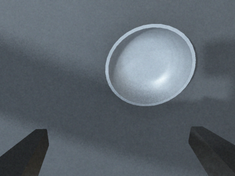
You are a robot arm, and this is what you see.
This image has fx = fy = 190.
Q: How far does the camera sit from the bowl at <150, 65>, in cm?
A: about 21.1 centimetres
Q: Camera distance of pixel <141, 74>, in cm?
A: about 21.5 centimetres
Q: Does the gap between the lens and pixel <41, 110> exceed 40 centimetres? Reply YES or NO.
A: NO
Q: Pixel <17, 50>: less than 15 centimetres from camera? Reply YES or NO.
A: NO
